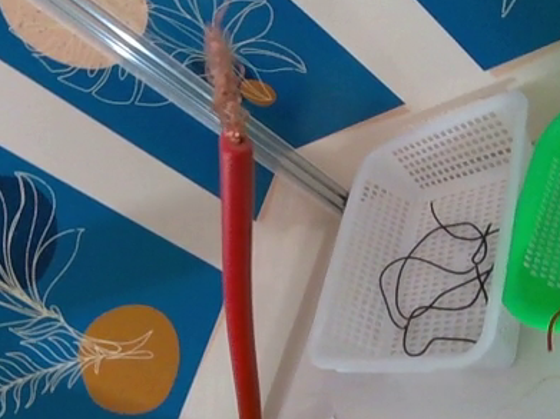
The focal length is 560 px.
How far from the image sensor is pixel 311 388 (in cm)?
83.4

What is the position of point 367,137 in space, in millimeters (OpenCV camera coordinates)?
(137, -111, 912)

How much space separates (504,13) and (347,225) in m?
0.32

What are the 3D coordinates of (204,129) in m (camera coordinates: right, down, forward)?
(-0.127, -0.131, 0.943)

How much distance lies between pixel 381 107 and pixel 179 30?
0.31m

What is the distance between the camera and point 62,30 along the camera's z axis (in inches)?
32.55

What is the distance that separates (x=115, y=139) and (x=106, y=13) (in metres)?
0.18

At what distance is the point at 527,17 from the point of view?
2.063 ft

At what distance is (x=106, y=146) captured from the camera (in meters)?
0.84

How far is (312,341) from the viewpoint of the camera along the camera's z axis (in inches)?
28.40

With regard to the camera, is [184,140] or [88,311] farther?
[184,140]

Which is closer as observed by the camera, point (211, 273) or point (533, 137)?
point (533, 137)

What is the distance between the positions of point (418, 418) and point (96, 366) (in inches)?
17.39

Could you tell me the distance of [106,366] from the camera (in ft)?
2.56

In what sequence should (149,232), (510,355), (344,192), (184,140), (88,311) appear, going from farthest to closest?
(344,192)
(184,140)
(149,232)
(88,311)
(510,355)

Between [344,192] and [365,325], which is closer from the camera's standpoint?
[365,325]

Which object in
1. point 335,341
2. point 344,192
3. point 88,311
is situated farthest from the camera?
point 344,192

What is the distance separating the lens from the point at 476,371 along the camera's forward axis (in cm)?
64.1

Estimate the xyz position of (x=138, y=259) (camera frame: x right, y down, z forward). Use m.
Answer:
(-0.214, 0.076, 0.837)

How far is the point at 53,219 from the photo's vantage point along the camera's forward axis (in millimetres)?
774

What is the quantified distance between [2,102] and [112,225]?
8.83 inches

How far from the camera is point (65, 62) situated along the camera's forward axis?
2.697 feet

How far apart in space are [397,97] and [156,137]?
0.37 m
